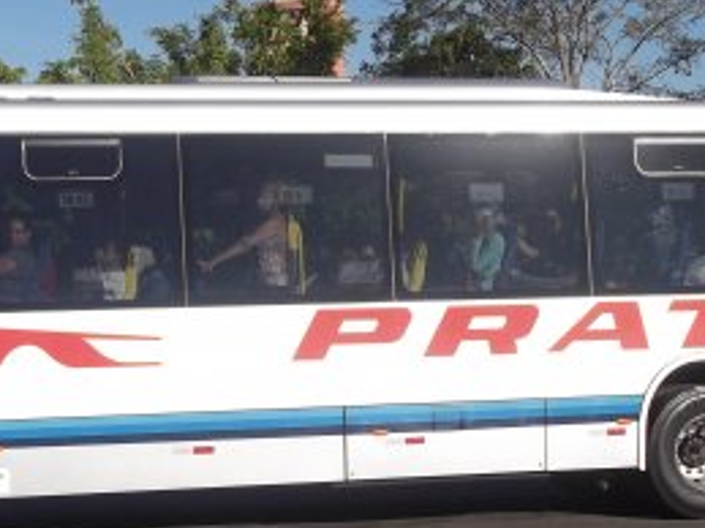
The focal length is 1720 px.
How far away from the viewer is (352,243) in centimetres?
1223

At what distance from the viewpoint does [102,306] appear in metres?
11.6

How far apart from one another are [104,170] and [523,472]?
3.69 m

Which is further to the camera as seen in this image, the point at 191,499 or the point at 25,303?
the point at 191,499

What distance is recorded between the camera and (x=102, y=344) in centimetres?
1155

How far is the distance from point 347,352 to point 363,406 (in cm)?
40

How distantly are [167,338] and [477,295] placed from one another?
229cm

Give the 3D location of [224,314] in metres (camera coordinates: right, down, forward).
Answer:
(-0.89, 0.35, 11.87)

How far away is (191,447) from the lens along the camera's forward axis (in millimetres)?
11690

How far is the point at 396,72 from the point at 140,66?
5155mm

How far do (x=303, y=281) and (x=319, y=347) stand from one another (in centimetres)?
48

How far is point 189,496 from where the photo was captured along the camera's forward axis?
14.4 m

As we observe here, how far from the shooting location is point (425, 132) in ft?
41.0

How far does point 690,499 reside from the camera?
12711 millimetres

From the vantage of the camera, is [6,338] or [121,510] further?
[121,510]

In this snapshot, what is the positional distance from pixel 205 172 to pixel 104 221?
810 millimetres

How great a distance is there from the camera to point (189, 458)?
38.3 feet

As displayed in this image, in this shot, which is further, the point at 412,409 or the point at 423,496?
the point at 423,496

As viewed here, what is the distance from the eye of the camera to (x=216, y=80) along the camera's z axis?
1255cm

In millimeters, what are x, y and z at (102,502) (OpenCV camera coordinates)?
(-2103, 2000, 14279)

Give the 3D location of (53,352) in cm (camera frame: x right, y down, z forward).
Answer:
(-202, 60, 1146)
